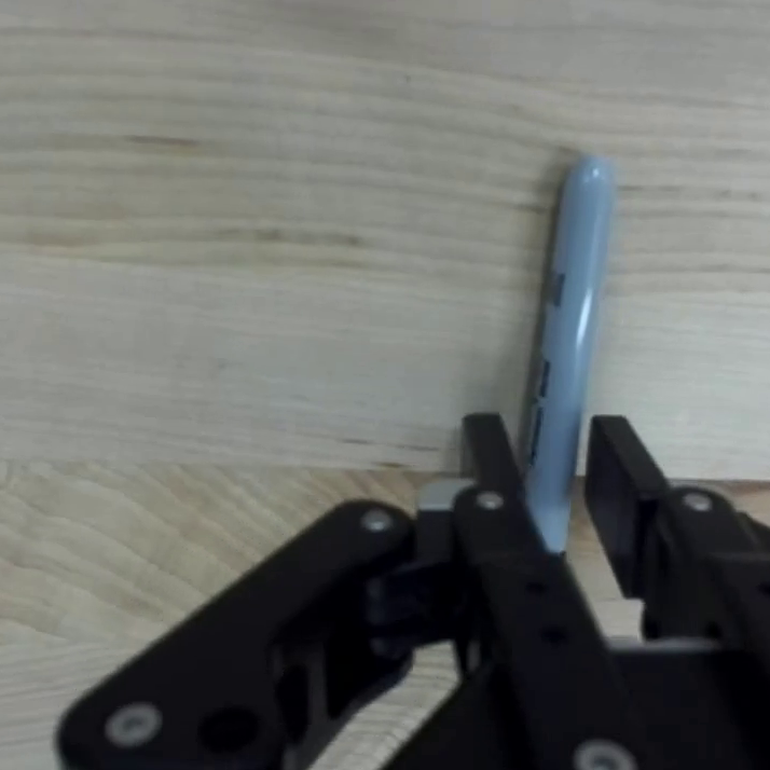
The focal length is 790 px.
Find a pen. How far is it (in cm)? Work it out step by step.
Position in the image: (580, 248)
Edges: (534, 349), (592, 357)
Apparent span = √((592 − 534)² + (357 − 349)²) = 59 px
True span ≈ 1.2 cm
Distance = focal length × true span ÷ apparent span = 790 × 1.2 ÷ 59 = 16.1 cm
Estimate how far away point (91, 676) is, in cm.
17.7
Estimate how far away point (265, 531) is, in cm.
17.5
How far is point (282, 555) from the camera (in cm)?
11.1
